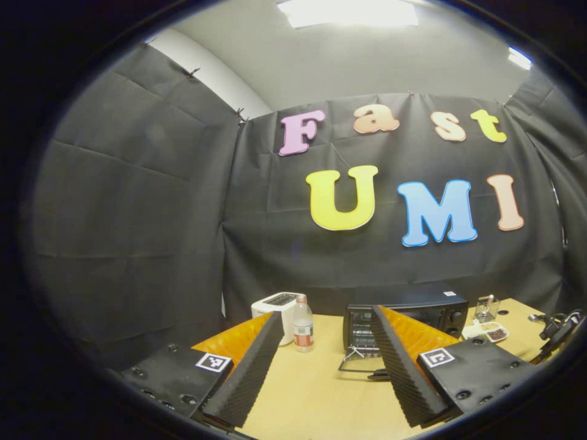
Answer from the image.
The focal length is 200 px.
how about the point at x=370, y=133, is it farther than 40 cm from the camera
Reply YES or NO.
YES

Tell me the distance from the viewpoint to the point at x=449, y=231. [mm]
Roughly 624 mm from the viewpoint.

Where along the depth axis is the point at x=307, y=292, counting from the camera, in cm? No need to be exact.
Roughly 85 cm.

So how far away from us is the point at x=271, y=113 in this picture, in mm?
1248 mm.

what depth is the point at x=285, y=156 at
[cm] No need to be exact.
Maybe 108 cm.

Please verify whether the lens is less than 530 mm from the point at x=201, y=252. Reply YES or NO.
NO

